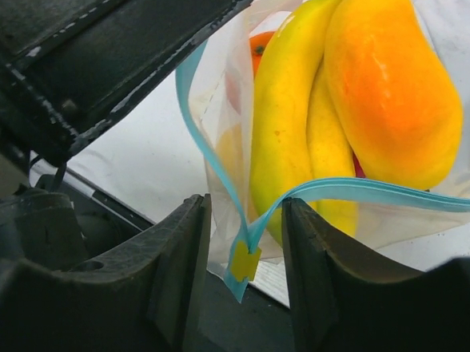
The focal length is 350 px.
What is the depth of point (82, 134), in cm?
8.7
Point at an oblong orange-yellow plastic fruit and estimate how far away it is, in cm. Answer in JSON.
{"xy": [396, 100], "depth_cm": 17.0}
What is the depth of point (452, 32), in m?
0.338
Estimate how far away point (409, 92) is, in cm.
17.0
